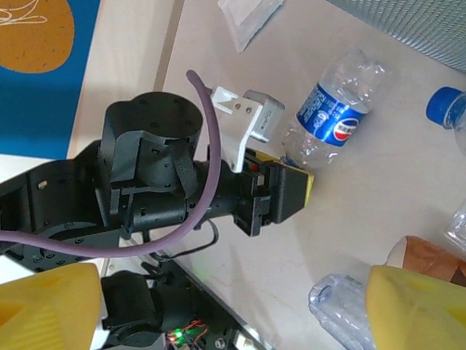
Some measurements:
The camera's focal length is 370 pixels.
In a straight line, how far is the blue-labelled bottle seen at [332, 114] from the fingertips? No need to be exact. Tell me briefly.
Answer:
About 0.27 m.
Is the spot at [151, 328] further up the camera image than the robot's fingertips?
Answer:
No.
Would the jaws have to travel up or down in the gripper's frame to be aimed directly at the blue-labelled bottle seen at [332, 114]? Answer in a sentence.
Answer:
Move down.
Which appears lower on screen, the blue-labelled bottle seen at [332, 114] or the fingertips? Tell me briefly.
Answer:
In the image, the fingertips appear lower than the blue-labelled bottle seen at [332, 114].
